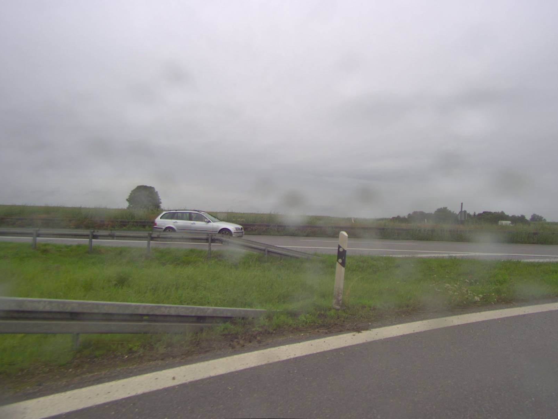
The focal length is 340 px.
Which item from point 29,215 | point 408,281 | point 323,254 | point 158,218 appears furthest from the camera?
point 29,215

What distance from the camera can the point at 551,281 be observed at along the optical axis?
7.55 m

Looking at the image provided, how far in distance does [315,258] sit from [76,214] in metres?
21.1

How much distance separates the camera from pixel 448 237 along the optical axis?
2229 cm

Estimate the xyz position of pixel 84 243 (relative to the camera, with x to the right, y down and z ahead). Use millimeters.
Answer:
(-6770, 1135, 11730)

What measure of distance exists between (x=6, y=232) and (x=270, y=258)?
9.05 metres

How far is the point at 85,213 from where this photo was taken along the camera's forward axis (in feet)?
81.3

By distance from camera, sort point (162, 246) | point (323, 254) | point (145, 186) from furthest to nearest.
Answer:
1. point (145, 186)
2. point (162, 246)
3. point (323, 254)

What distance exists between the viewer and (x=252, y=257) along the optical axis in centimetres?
1054

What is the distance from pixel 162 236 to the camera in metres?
11.0

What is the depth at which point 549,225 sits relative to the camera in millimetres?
23000

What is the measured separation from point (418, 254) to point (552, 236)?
16.7 m

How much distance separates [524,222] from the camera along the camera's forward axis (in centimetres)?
2425

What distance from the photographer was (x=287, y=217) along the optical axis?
80.3 ft

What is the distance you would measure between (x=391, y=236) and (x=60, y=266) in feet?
62.2

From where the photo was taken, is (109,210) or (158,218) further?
(109,210)

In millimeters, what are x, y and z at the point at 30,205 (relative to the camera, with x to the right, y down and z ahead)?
(-19320, -266, 26091)

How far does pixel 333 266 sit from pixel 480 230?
669 inches

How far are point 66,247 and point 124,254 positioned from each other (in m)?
2.32

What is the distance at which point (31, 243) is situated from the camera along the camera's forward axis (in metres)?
11.3

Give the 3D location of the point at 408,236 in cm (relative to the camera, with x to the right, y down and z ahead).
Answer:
(835, 164, 2233)

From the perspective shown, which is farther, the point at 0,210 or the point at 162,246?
the point at 0,210

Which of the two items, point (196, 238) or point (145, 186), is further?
point (145, 186)
